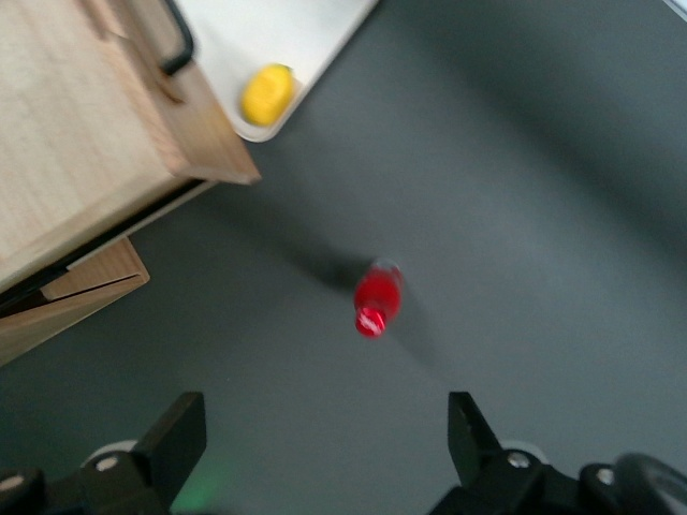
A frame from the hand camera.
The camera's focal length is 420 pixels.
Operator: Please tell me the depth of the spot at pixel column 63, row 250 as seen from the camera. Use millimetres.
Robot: 331
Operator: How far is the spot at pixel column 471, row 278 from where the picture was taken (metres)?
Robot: 0.553
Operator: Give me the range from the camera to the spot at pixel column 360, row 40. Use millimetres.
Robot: 519
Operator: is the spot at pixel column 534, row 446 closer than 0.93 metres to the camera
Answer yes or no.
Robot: yes
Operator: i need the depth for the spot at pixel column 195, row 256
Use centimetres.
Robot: 60.2
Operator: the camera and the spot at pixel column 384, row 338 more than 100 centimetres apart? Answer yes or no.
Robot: no
